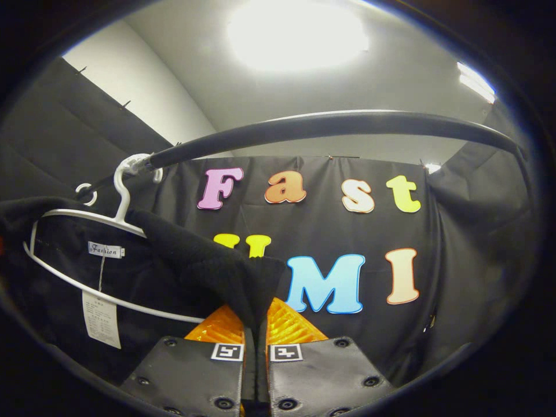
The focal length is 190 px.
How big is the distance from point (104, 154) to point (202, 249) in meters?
1.18

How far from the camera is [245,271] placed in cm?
12.3

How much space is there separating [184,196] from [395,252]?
1.23 meters

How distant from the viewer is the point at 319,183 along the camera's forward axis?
1012mm

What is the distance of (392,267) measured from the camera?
2.192ft

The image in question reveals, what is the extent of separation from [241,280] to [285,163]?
3.613 ft

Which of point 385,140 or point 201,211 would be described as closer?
point 201,211

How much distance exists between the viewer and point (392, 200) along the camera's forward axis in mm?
856

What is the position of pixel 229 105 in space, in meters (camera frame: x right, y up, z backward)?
(-0.588, 1.547, -2.024)

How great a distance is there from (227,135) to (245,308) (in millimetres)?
133

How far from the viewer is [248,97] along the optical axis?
188.6 cm

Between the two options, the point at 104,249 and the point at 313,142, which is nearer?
the point at 104,249

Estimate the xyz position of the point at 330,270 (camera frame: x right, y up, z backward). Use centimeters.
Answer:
(23.0, -29.8, -73.4)

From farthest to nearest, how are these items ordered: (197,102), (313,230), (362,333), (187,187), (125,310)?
(197,102)
(187,187)
(313,230)
(362,333)
(125,310)

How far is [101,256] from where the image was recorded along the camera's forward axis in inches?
5.04

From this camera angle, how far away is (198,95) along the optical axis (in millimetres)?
1880

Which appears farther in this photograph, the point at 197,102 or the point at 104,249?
the point at 197,102

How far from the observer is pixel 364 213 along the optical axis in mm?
855

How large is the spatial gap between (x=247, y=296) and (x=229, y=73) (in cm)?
237.7

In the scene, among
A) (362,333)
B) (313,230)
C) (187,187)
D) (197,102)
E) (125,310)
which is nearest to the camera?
(125,310)

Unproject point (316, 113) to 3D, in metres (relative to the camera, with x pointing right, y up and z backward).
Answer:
(0.025, 0.064, -0.097)

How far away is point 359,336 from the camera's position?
53.5 centimetres

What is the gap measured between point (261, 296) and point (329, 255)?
725 millimetres
